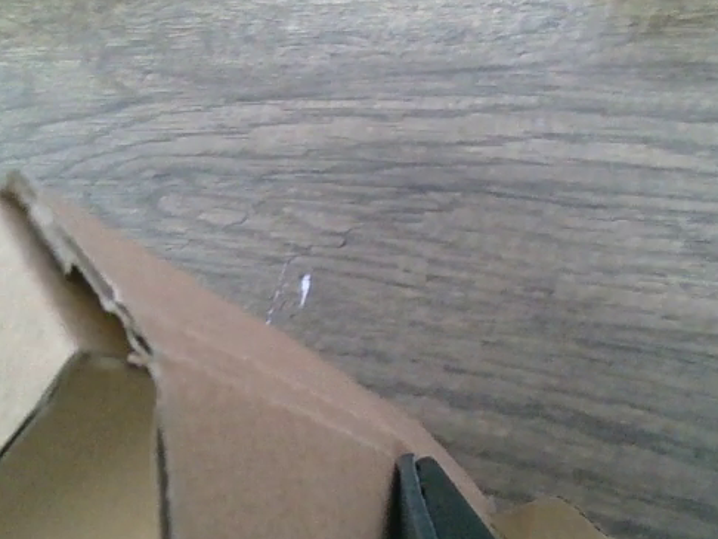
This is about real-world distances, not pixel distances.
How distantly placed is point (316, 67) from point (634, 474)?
7.33 inches

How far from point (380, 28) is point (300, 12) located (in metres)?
0.04

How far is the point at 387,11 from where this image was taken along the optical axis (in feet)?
0.77

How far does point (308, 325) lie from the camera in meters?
0.19

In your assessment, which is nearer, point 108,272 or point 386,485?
point 108,272

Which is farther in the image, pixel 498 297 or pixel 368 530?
pixel 498 297

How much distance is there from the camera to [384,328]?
182 millimetres

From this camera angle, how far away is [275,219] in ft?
0.71

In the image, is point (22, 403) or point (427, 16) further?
point (427, 16)

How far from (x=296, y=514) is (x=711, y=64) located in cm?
18.4

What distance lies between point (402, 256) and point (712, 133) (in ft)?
0.32

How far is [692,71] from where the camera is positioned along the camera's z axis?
17.7 cm

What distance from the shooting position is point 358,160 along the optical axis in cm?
21.2

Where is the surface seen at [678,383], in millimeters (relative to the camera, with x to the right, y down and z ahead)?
(82, 29, 146)

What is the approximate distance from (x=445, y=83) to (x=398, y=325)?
9.2cm

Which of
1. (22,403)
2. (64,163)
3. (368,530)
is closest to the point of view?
(22,403)

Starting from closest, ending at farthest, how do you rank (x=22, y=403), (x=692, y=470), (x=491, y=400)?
(x=22, y=403)
(x=692, y=470)
(x=491, y=400)

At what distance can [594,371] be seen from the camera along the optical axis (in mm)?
155

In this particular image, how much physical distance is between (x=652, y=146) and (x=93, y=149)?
236mm

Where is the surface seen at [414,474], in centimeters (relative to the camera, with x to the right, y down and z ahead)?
(0.8, 3.0, 8.4)

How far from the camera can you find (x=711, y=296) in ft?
0.50

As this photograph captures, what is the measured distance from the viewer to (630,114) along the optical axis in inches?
7.06

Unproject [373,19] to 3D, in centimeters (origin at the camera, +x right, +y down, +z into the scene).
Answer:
(0.6, -10.1, 23.7)
